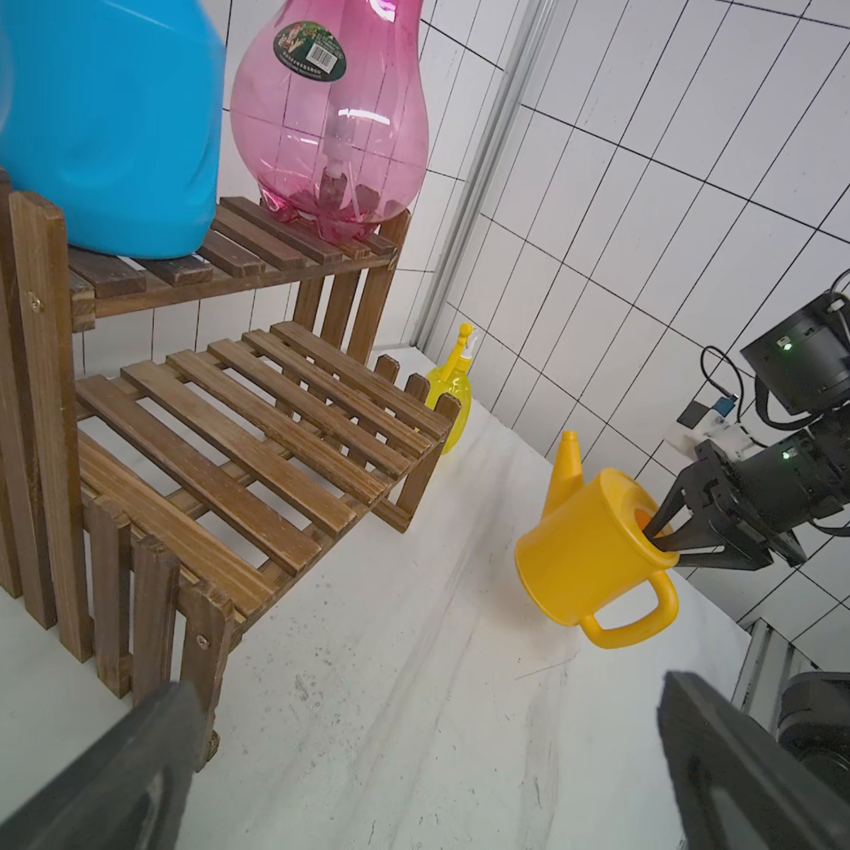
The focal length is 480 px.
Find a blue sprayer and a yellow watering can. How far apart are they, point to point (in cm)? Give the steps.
Blue sprayer: pixel (105, 75), depth ≈ 18.9 cm
Yellow watering can: pixel (586, 556), depth ≈ 40.3 cm
Difference in the image plane ≈ 35.7 cm
Depth difference = 40.3 − 18.9 = 21.4 cm
Straight-line distance = √(difference in the image plane² + depth difference²) = √(35.7² + 21.4²) = 41.6 cm
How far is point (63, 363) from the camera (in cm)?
20.3
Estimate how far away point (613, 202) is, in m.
0.69
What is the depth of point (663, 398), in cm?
70.1
